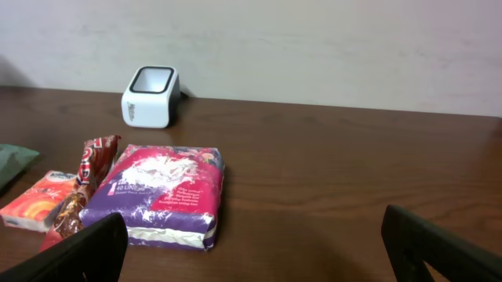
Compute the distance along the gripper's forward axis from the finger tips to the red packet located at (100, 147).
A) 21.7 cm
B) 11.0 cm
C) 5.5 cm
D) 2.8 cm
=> A
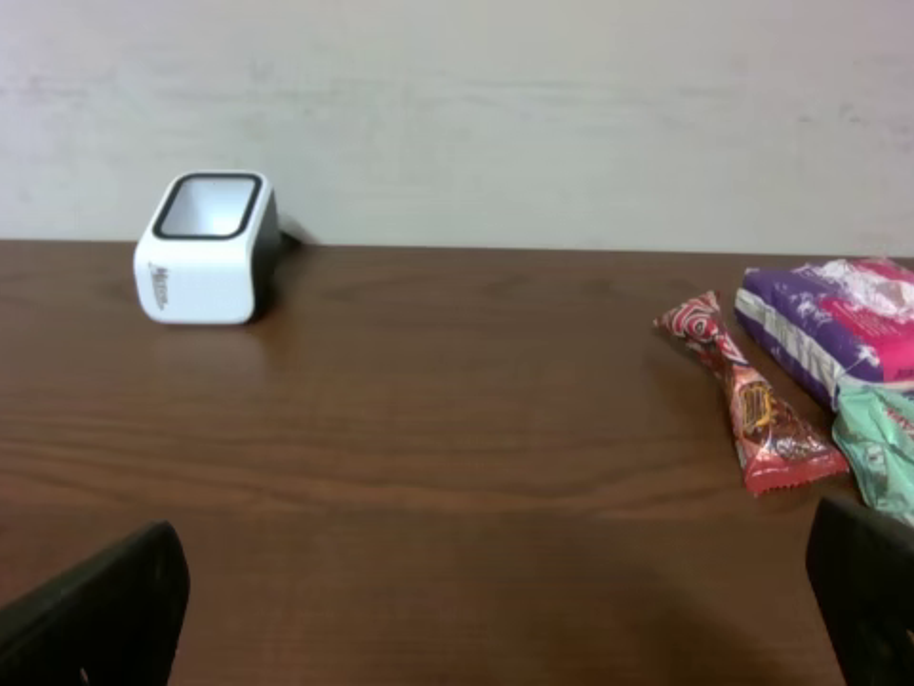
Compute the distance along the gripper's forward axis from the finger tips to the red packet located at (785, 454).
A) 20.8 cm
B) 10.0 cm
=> A
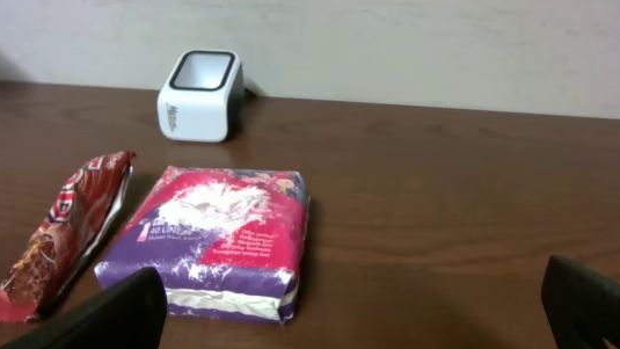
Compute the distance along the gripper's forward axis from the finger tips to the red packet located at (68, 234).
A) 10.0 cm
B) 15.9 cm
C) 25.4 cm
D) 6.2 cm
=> B
